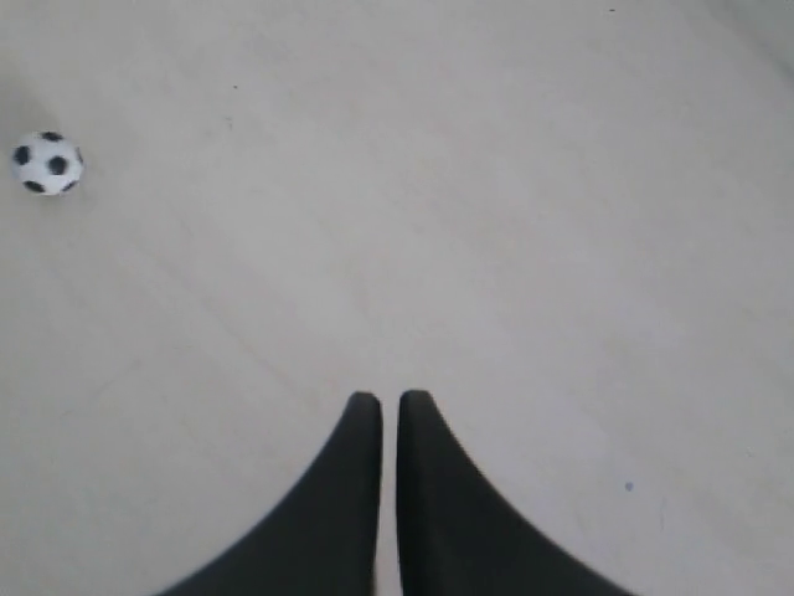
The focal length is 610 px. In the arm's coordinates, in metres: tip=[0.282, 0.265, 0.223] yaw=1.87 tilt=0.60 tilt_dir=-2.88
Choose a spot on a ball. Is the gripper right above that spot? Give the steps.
Ball: at (47, 164)
Going straight down, the gripper lands at: (374, 425)
Error right in the image ≈ -0.197 m
Error up in the image ≈ 0.149 m
Image right, in the arm's axes = (cos(yaw), sin(yaw)) = (cos(1.87), sin(1.87)) = (-0.295, 0.956)
Image up, in the arm's axes = (-sin(yaw), cos(yaw)) = (-0.956, -0.295)
Move = error right × image right + error up × image up = -0.197 × (-0.295, 0.956) + 0.149 × (-0.956, -0.295) = (-0.084, -0.232) m
Goal = tip + move = (0.282, 0.265) + (-0.084, -0.232) = (0.198, 0.033) m
Distance to move = √((-0.084)² + (-0.232)²) = 0.247 m
Lined up (within 0.02 m)? 0.247 ≥ 0.02, so no
